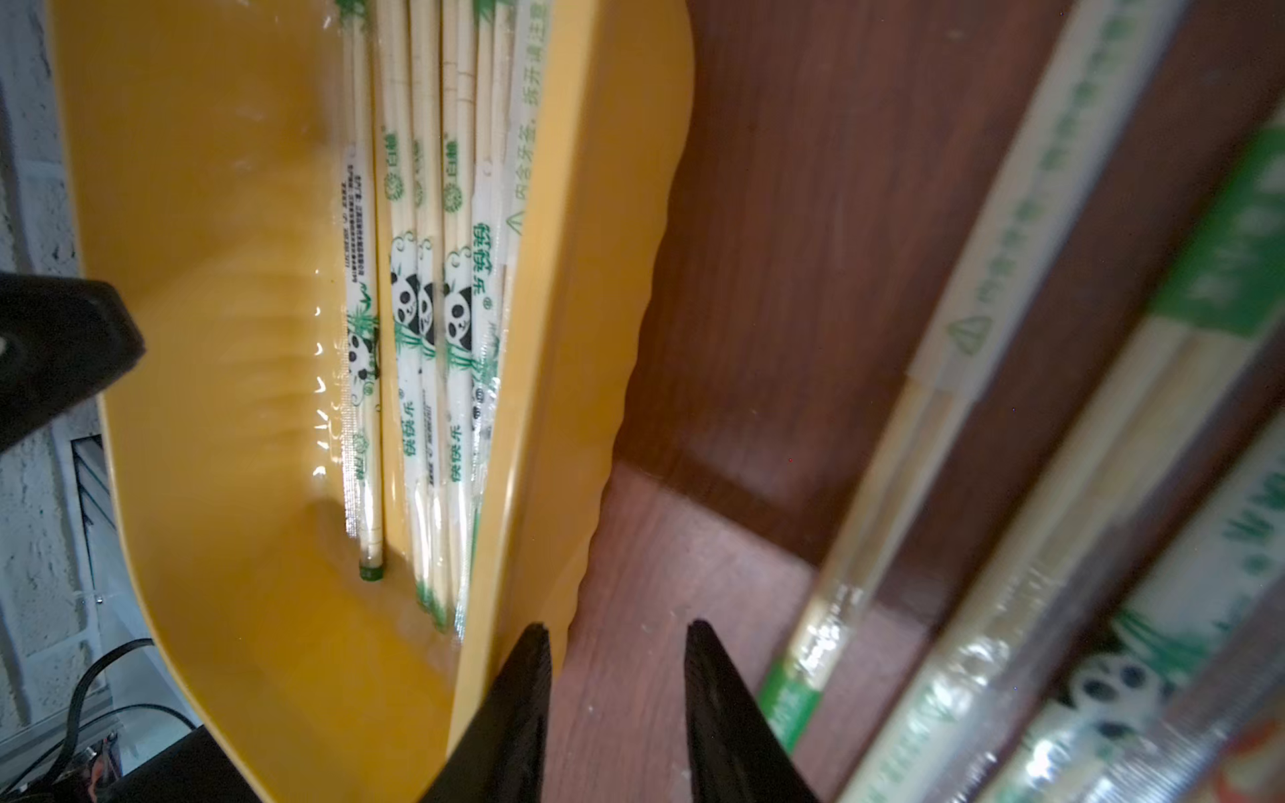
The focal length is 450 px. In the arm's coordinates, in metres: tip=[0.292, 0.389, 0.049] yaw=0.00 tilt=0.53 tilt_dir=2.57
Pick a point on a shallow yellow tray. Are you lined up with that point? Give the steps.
Shallow yellow tray: pixel (198, 102)
Spot straight below the gripper: (683, 576)
Offset right in the image: about -0.151 m
Offset up in the image: about 0.125 m
Image right, in the arm's axes = (cos(yaw), sin(yaw)) = (cos(0.00), sin(0.00)) = (1.000, 0.000)
Image up, in the arm's axes = (-sin(yaw), cos(yaw)) = (0.000, 1.000)
Move = offset right * image right + offset up * image up = -0.151 * (1.000, 0.000) + 0.125 * (0.000, 1.000) = (-0.151, 0.125) m
Goal = tip + move = (0.292, 0.389) + (-0.151, 0.125) = (0.141, 0.514) m
Length of the move = sqrt((-0.151)^2 + 0.125^2) = 0.196 m
Lined up (within 0.02 m)? 0.196 >= 0.02, so no
